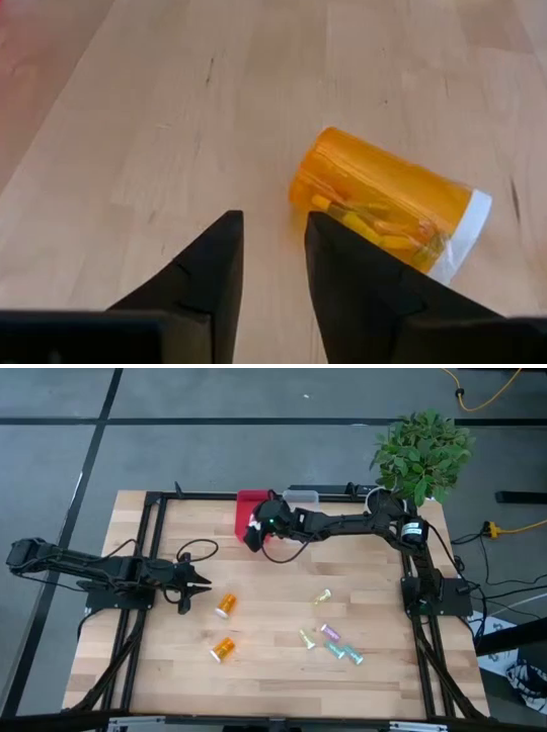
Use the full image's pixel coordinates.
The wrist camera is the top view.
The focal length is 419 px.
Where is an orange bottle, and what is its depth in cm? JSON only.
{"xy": [381, 203], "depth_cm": 15.6}
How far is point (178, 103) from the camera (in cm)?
21.4
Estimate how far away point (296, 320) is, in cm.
15.5
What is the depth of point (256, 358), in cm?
14.6
